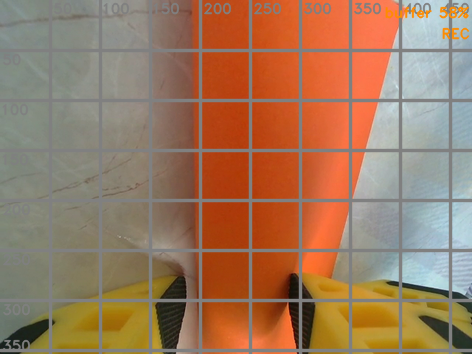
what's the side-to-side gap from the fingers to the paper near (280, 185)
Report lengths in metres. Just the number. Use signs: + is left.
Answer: -0.014
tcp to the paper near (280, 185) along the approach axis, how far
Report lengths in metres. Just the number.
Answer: 0.010
